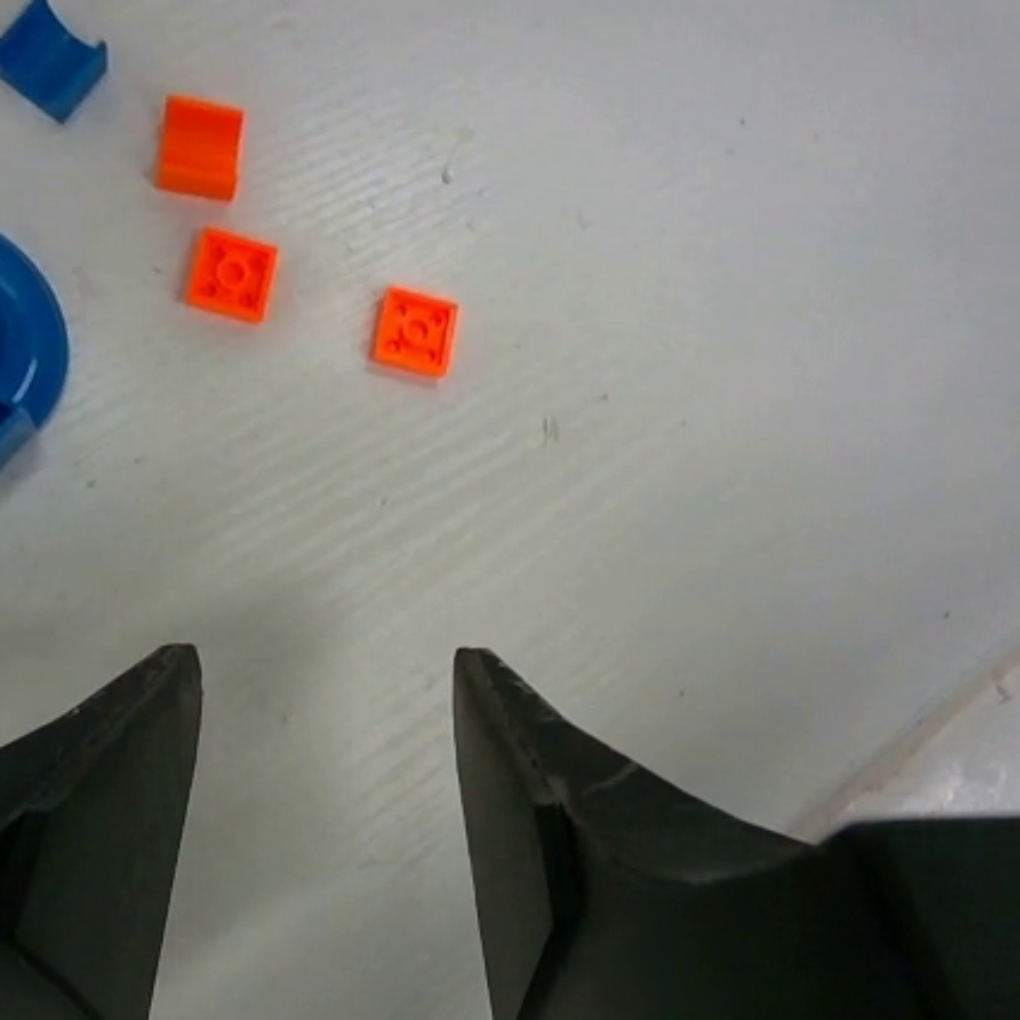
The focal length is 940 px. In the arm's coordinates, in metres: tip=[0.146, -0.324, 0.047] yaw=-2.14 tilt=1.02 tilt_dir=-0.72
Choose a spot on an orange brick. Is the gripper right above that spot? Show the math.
Orange brick: at (234, 265)
Where the gripper would land: (296, 669)
Offset right in the picture ≈ -0.014 m
Offset up in the picture ≈ 0.081 m
Picture right, in the arm's axes = (cos(yaw), sin(yaw)) = (cos(-2.14), sin(-2.14)) = (-0.539, -0.842)
Picture up, in the arm's axes = (-sin(yaw), cos(yaw)) = (0.842, -0.539)
Move = offset right · picture right + offset up · picture up = -0.014 · (-0.539, -0.842) + 0.081 · (0.842, -0.539) = (0.076, -0.032) m
Target = tip + move = (0.146, -0.324) + (0.076, -0.032) = (0.222, -0.356) m
Length of the move = √(0.076² + (-0.032)²) = 0.082 m
Lined up (within 0.02 m)? 0.082 ≥ 0.02, so no
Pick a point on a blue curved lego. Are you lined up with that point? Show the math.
Blue curved lego: at (51, 70)
Where the gripper would land: (296, 669)
Offset right in the picture ≈ -0.051 m
Offset up in the picture ≈ 0.117 m
Picture right, in the arm's axes = (cos(yaw), sin(yaw)) = (cos(-2.14), sin(-2.14)) = (-0.539, -0.842)
Picture up, in the arm's axes = (-sin(yaw), cos(yaw)) = (0.842, -0.539)
Move = offset right · picture right + offset up · picture up = -0.051 · (-0.539, -0.842) + 0.117 · (0.842, -0.539) = (0.126, -0.020) m
Target = tip + move = (0.146, -0.324) + (0.126, -0.020) = (0.272, -0.344) m
Length of the move = √(0.126² + (-0.020)²) = 0.128 m
Lined up (within 0.02 m)? 0.128 ≥ 0.02, so no
